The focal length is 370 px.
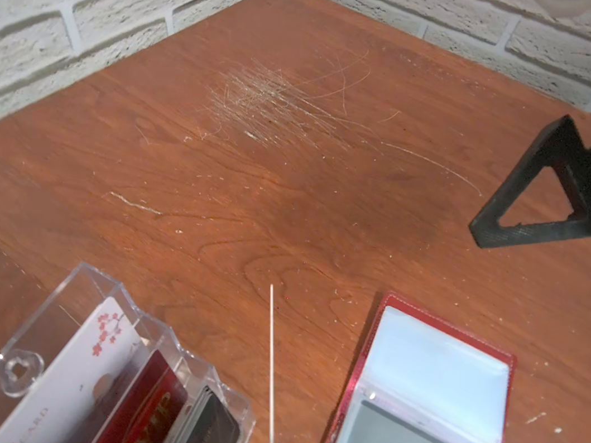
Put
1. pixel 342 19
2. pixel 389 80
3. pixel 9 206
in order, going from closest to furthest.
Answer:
pixel 9 206 < pixel 389 80 < pixel 342 19

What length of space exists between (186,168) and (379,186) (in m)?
0.193

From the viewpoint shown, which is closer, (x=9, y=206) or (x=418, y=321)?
(x=418, y=321)

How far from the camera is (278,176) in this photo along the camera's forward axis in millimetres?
379

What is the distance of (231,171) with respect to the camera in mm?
374

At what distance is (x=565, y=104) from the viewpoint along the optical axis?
54.2cm

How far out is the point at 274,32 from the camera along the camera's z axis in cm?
55.9

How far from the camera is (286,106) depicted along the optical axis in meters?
0.454

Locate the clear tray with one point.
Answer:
[94,288]

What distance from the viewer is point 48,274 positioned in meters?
0.277

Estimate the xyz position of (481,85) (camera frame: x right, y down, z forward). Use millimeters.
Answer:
(250, -169, 542)

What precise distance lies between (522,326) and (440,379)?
0.101 m

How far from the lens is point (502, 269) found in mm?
347

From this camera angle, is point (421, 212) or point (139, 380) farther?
point (421, 212)

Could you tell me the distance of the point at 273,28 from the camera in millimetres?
568

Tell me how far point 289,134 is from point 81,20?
10.17 inches

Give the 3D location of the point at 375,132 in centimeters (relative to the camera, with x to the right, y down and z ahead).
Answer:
(9.0, -9.3, 44.7)

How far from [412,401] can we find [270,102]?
33.5 cm
